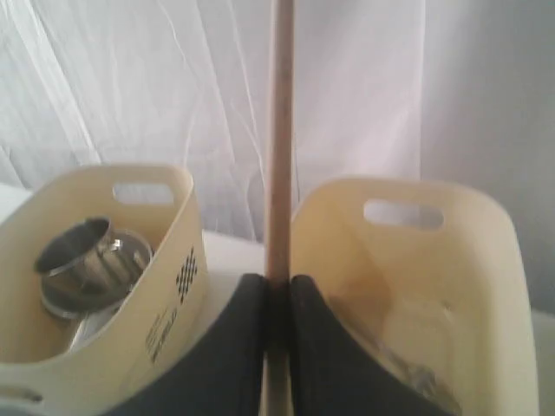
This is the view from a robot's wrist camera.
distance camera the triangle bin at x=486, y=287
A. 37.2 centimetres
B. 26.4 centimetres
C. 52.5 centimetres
A. 37.2 centimetres
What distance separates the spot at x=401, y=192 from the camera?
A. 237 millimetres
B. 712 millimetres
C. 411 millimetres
C. 411 millimetres
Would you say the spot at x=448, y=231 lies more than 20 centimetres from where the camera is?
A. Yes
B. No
A. Yes
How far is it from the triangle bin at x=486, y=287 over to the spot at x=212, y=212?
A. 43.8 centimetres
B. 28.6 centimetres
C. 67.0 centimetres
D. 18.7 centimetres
A. 43.8 centimetres
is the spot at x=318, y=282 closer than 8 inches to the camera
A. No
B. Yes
A. No
